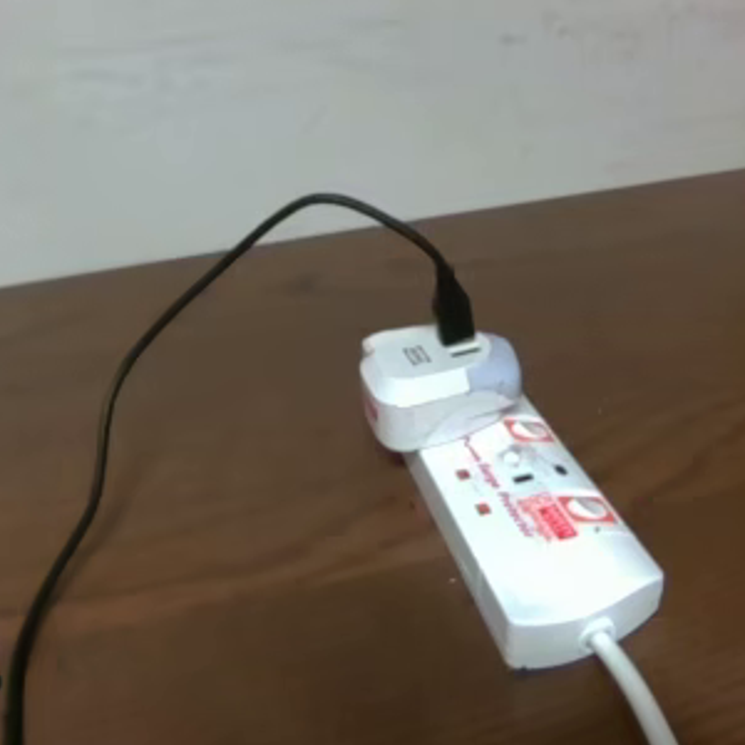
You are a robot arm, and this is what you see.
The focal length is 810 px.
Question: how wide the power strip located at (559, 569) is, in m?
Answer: About 0.063 m across.

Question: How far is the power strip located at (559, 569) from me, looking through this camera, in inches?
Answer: It's roughly 11.3 in from the lens.

